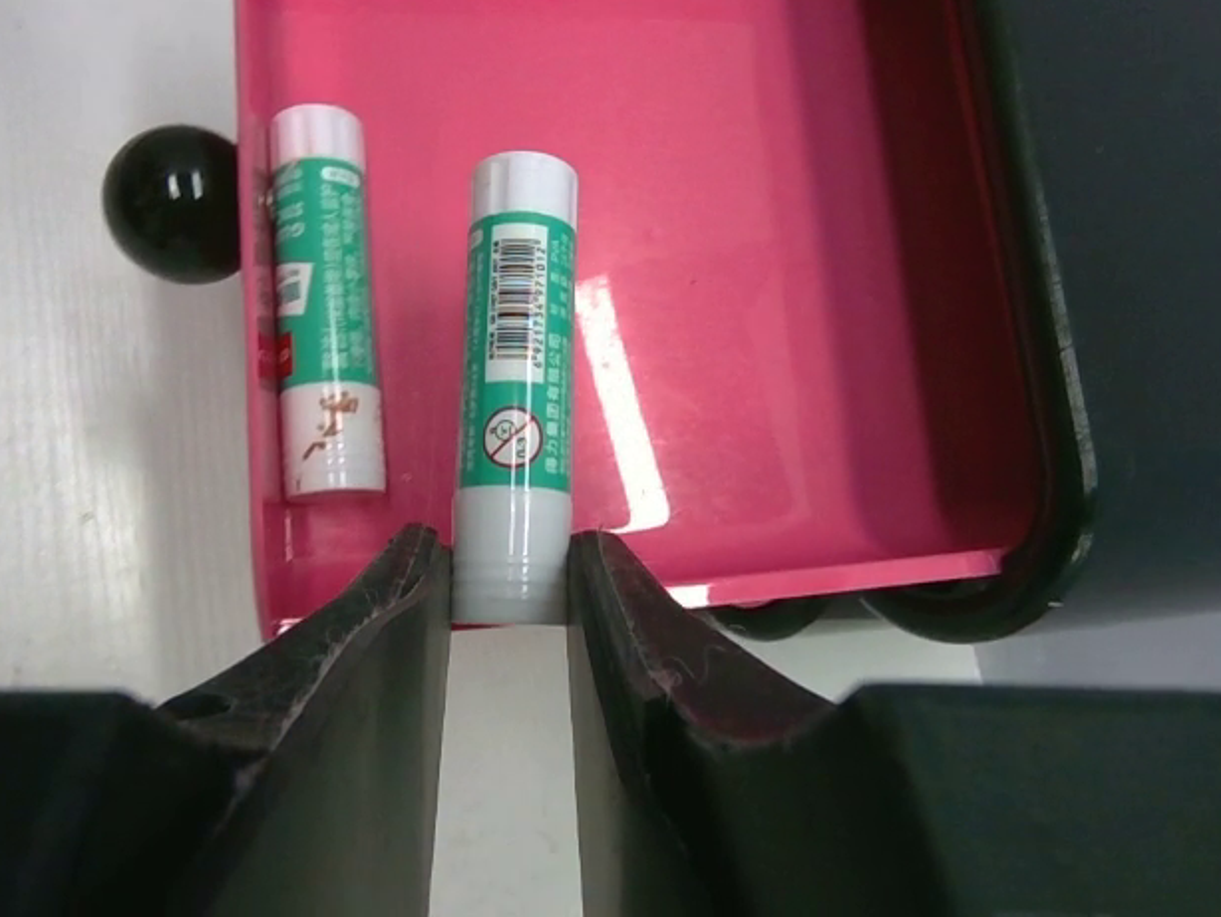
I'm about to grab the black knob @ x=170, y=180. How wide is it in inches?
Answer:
Approx. 1.0 in
